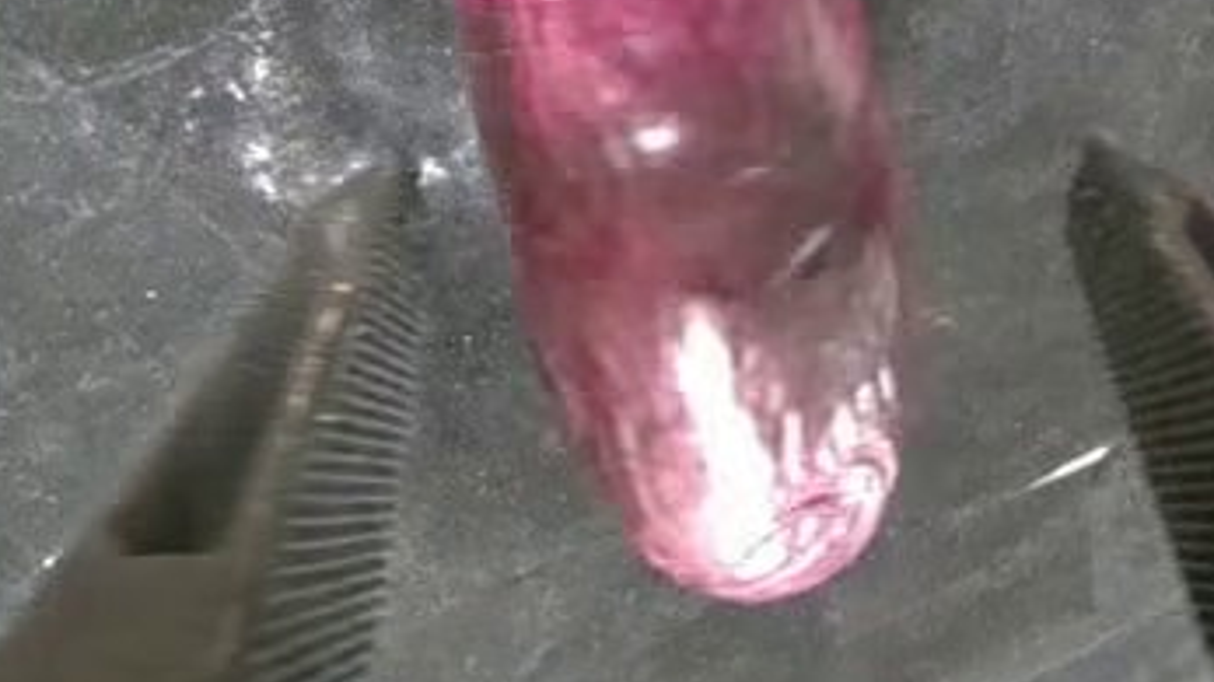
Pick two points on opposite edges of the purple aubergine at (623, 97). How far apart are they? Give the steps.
Actual size ≈ 3.6 cm
Edge pixels: (481, 124), (870, 52)
Size in the image = sqrt((870 - 481)^2 + (124 - 52)^2) = 396 px
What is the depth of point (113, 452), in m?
0.139
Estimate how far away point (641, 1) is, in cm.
9.2
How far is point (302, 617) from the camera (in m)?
0.080
